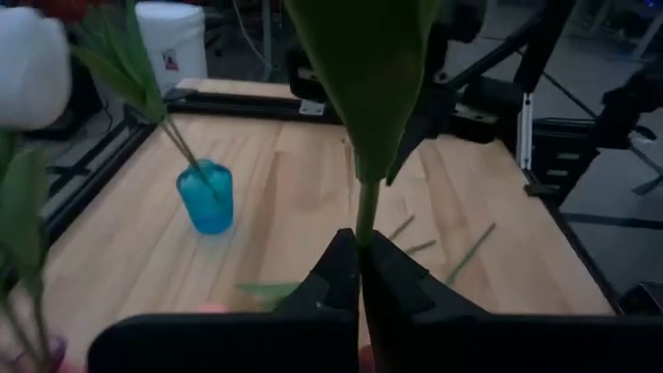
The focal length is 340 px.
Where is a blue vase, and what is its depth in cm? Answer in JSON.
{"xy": [208, 206], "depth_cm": 44.5}
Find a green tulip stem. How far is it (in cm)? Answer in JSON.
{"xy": [369, 193], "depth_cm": 9.4}
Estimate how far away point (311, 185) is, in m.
0.566
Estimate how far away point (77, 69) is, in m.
2.135
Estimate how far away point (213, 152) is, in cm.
61.7
